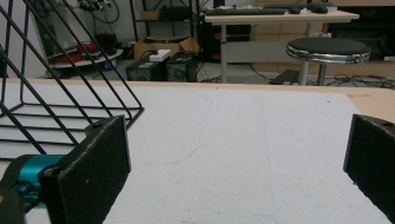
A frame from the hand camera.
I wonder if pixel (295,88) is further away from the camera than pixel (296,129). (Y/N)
Y

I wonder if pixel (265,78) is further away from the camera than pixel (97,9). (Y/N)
N

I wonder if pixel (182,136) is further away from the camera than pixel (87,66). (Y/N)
N

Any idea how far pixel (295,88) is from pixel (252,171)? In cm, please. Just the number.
25.9

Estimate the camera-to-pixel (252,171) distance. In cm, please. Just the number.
22.7

